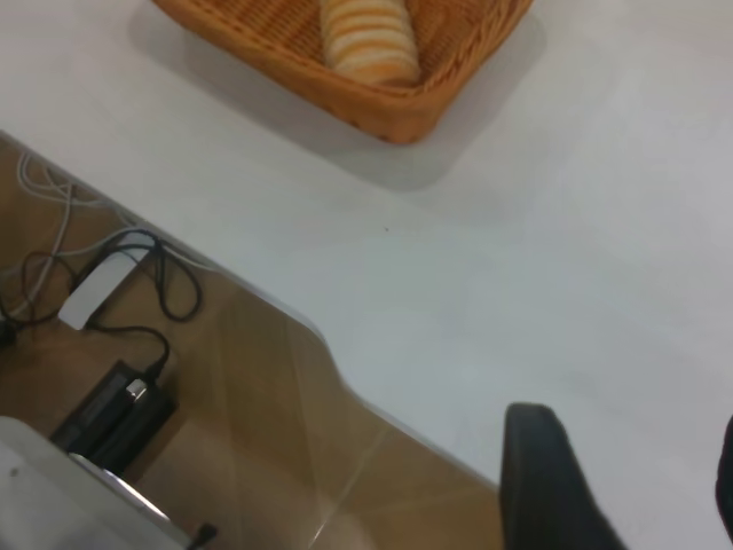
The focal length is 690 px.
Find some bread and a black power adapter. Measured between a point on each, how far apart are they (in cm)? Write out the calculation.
Bread: pixel (363, 33), depth ≈ 47.0 cm
Black power adapter: pixel (111, 405), depth ≈ 125.9 cm
Difference in the image plane ≈ 59.4 cm
Depth difference = 125.9 − 47.0 = 78.9 cm
Total distance = √(difference in the image plane² + depth difference²) = √(59.4² + 78.9²) = 98.8 cm
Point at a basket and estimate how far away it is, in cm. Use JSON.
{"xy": [394, 97], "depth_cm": 41.1}
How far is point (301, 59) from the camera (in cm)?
43.5
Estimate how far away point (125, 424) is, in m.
1.258
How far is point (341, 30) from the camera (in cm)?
48.0
